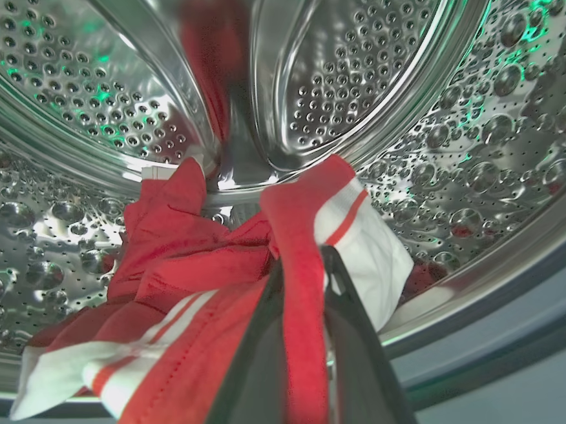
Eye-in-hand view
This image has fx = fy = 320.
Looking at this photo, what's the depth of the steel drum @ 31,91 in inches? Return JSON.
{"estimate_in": 12.6}

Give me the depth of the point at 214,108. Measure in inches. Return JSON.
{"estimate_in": 13.9}

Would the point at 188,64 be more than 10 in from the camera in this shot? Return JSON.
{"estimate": true}

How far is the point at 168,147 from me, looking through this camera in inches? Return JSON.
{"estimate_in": 14.5}

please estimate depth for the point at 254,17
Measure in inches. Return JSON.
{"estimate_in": 11.7}

